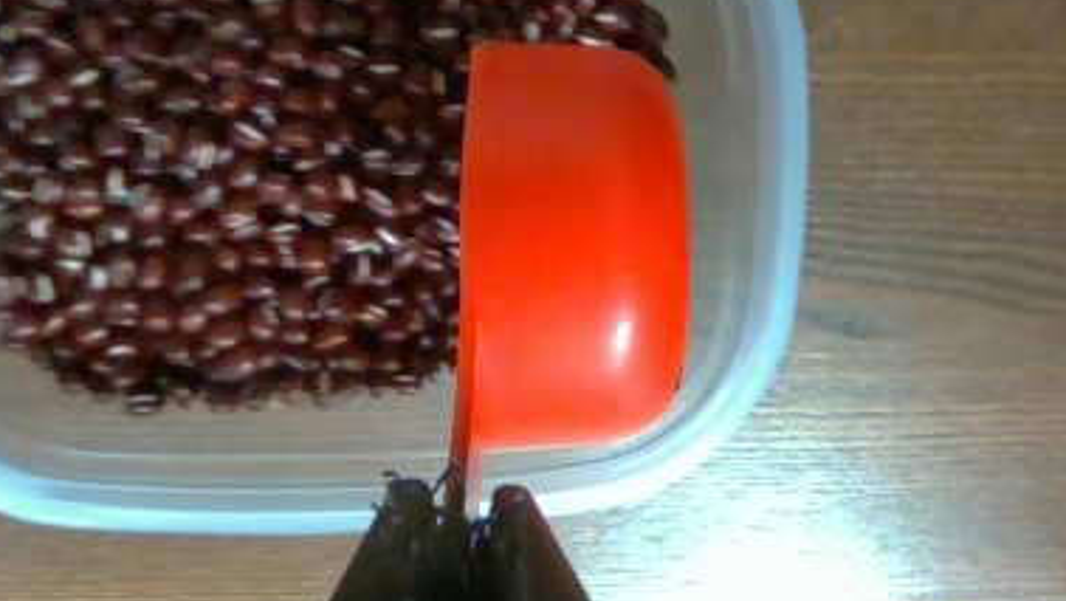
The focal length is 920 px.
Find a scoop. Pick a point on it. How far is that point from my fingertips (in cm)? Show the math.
Where the fingertips would meet: at (472, 532), depth: about 9.5 cm
Scoop: at (573, 320), depth: about 11.8 cm
Ahead = object depth - fingertip depth = 11.8 - 9.5 = 2.3 cm
Right of the fingertips: about 1.3 cm
Down from the fingertips: about -1.9 cm
Total distance = sqrt(ahead^2 + right^2 + down^2) = sqrt(2.3^2 + 1.3^2 + (-1.9)^2) = 3.3 cm
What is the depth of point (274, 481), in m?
0.16
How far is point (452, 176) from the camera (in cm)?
17.8
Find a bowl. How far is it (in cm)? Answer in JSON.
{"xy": [46, 455], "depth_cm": 16.0}
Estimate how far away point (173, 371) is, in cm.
17.8
